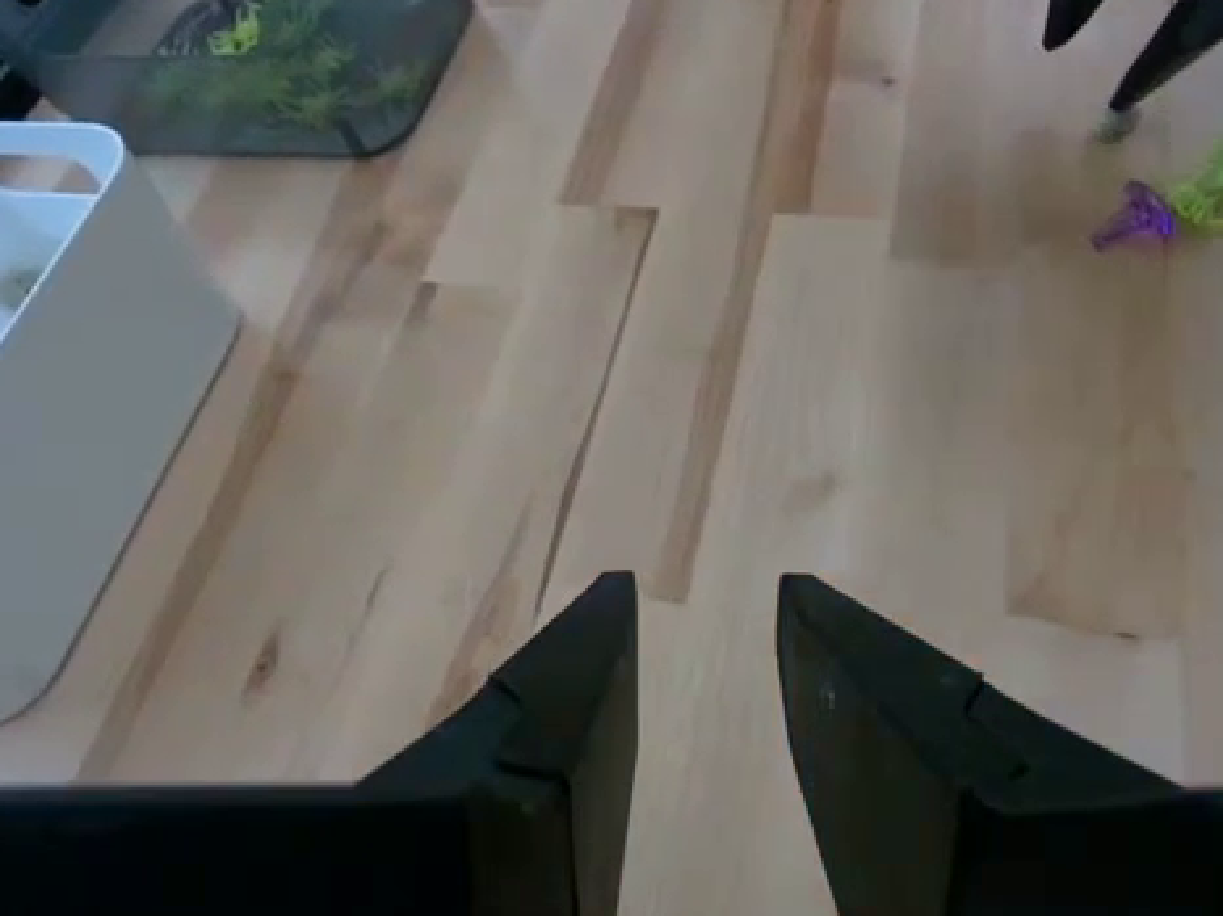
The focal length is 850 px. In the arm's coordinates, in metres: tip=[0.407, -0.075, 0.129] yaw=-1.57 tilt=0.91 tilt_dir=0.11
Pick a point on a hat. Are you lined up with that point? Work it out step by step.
Hat: pixel (1137, 219)
Going straight down, the gripper lands at: (749, 801)
Gap right in the image ≈ 0.144 m
Gap up in the image ≈ 0.176 m
Image right, in the arm's axes = (cos(yaw), sin(yaw)) = (cos(-1.57), sin(-1.57)) = (0.001, -1.000)
Image up, in the arm's axes = (-sin(yaw), cos(yaw)) = (1.000, 0.001)
Move = gap right × image right + gap up × image up = 0.144 × (0.001, -1.000) + 0.176 × (1.000, 0.001) = (0.176, -0.144) m
Target = tip + move = (0.407, -0.075) + (0.176, -0.144) = (0.583, -0.219) m
Length of the move = √(0.176² + (-0.144)²) = 0.227 m
Lined up (within 0.02 m)? 0.227 ≥ 0.02, so no
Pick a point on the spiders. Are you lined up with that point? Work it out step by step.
Spiders: pixel (1221, 185)
Going straight down, the gripper lands at: (749, 801)
Gap right in the image ≈ 0.170 m
Gap up in the image ≈ 0.182 m
Image right, in the arm's axes = (cos(yaw), sin(yaw)) = (cos(-1.57), sin(-1.57)) = (0.001, -1.000)
Image up, in the arm's axes = (-sin(yaw), cos(yaw)) = (1.000, 0.001)
Move = gap right × image right + gap up × image up = 0.170 × (0.001, -1.000) + 0.182 × (1.000, 0.001) = (0.182, -0.170) m
Target = tip + move = (0.407, -0.075) + (0.182, -0.170) = (0.589, -0.245) m
Length of the move = √(0.182² + (-0.170)²) = 0.249 m
Lined up (within 0.02 m)? 0.249 ≥ 0.02, so no
